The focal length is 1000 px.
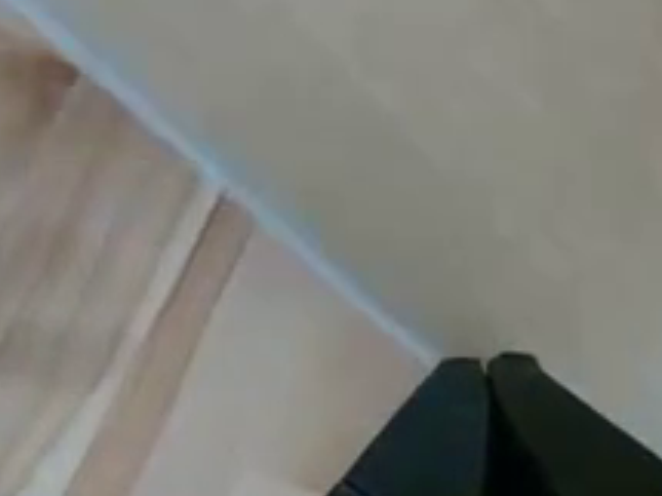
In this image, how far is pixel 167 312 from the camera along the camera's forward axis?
0.837ft

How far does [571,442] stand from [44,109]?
17.6cm

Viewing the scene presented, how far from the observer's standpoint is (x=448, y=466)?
0.077 meters

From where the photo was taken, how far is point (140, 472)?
0.864ft

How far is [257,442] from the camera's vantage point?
27.6 centimetres

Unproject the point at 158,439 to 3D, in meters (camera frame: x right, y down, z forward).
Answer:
(-0.044, 0.049, 0.263)

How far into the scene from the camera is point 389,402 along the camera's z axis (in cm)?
29.2

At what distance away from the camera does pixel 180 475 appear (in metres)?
0.268

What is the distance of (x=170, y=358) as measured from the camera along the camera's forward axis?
25.8 centimetres

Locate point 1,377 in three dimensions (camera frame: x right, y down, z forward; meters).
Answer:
(-0.077, 0.030, 0.241)

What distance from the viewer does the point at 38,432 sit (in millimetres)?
248

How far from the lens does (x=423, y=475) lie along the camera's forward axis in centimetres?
7.5

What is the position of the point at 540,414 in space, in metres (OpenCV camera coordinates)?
(0.019, 0.015, 0.087)
